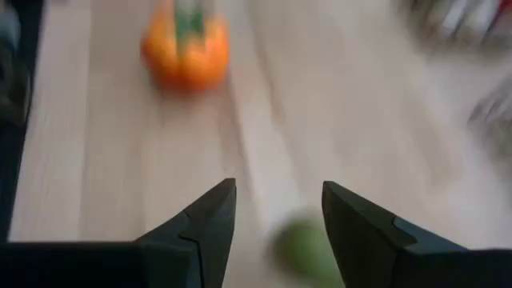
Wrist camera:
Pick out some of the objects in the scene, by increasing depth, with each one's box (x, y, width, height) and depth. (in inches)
- green round fruit: [274, 218, 69, 69], 7.2 in
- orange bell pepper: [142, 6, 87, 85], 8.6 in

